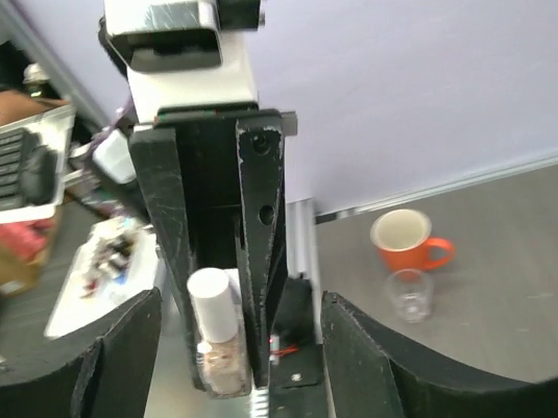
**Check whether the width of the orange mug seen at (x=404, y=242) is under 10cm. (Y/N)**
Y

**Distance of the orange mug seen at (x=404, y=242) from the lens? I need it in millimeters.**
658mm

